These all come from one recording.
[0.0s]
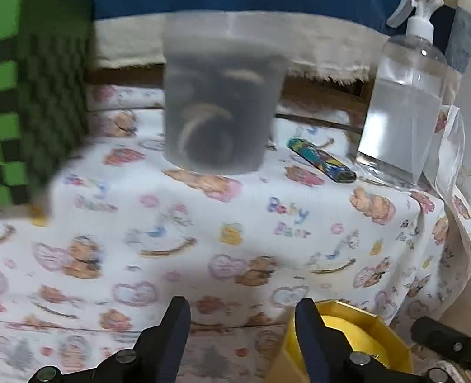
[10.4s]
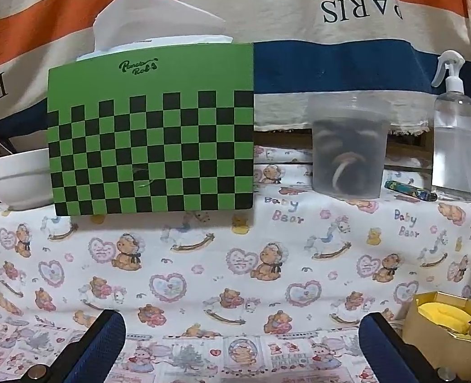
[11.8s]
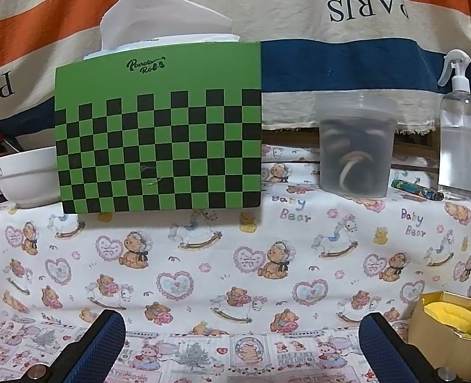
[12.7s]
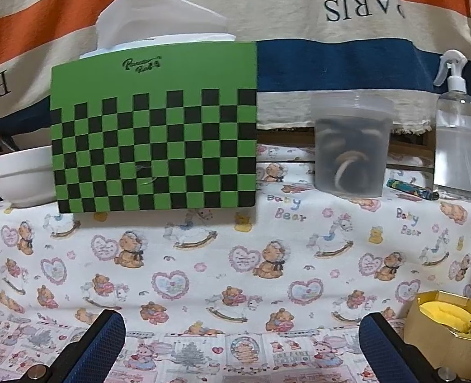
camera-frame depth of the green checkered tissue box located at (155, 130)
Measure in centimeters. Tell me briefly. It's roughly 20.0cm from the lens.
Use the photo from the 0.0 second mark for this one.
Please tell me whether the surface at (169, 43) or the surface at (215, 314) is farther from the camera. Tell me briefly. The surface at (215, 314) sits farther back.
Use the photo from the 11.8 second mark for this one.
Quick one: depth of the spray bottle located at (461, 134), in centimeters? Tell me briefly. I'd estimate 27.1cm.
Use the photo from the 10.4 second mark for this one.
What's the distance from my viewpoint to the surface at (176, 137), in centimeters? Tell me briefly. 20.1cm from the camera.
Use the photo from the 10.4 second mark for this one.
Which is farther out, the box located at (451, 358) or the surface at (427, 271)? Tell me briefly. That's the surface at (427, 271).
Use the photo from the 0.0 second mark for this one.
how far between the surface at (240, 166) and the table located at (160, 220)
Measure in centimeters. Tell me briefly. Approximately 6.4cm.
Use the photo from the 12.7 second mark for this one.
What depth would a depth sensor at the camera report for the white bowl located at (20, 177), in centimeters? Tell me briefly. Looks like 21.4cm.
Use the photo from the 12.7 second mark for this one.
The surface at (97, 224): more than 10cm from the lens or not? Yep.
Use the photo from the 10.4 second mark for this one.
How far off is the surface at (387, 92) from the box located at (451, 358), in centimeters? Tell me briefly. Roughly 28.9cm in a straight line.
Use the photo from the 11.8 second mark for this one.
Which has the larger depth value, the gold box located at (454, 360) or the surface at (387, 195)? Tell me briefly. The surface at (387, 195) is deeper.
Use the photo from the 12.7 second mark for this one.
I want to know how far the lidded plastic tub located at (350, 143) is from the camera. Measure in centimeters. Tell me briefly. The depth is 25.1cm.
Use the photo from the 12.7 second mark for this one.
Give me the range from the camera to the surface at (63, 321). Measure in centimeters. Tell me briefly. Roughly 25.2cm from the viewpoint.
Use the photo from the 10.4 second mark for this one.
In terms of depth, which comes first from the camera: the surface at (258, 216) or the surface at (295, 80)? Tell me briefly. the surface at (258, 216)
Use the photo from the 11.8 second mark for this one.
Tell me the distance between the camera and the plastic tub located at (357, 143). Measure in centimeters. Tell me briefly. Maybe 24.9cm.
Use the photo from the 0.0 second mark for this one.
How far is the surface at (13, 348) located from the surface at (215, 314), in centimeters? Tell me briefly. Straight line: 19.3cm.
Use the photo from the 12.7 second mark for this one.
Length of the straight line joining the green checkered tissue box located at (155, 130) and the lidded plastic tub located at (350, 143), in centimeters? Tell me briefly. I get 17.7cm.
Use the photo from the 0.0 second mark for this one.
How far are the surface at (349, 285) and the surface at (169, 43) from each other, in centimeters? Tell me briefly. It comes to 24.1cm.
